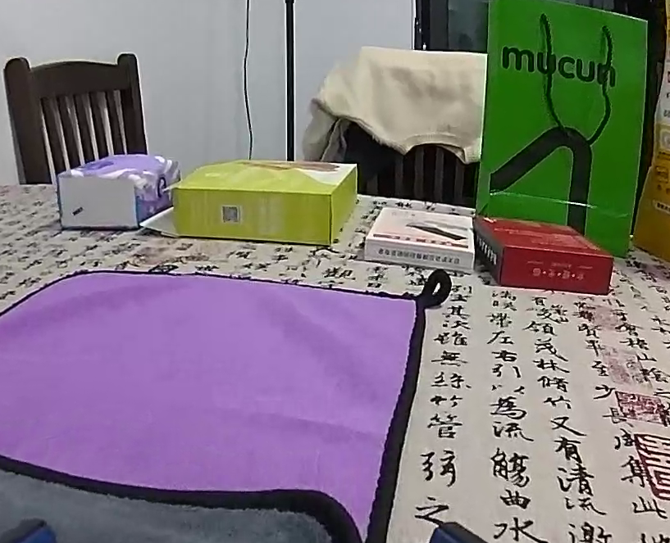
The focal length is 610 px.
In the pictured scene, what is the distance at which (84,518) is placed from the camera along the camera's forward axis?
0.591 ft

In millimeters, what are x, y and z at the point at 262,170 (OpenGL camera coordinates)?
(-75, 110, -650)

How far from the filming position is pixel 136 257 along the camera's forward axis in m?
0.524

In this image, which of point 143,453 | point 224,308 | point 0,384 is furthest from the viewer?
point 224,308

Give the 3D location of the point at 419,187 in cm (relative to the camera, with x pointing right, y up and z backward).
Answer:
(21.1, 21.2, -149.9)

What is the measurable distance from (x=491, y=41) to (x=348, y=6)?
1.445m

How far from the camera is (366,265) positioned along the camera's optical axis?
522 mm

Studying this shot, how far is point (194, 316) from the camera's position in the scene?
1.279 feet

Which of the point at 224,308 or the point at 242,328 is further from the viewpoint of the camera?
the point at 224,308

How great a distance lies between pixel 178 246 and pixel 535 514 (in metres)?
0.422

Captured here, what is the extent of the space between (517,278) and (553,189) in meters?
0.184

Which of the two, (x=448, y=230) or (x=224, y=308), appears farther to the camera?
(x=448, y=230)

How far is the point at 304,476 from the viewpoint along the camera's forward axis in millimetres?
236

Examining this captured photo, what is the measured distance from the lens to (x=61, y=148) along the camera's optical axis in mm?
1113

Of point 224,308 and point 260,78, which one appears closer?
point 224,308

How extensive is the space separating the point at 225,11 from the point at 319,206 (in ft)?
5.071

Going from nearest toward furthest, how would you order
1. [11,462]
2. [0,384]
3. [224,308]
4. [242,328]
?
[11,462] < [0,384] < [242,328] < [224,308]

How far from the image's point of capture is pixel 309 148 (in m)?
1.514

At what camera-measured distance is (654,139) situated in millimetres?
651

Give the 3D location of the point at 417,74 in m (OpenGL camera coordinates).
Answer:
(0.208, 0.486, -1.430)

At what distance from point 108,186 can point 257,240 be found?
0.563 ft

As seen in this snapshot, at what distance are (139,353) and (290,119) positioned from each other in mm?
1667

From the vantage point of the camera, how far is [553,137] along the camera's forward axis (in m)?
0.610
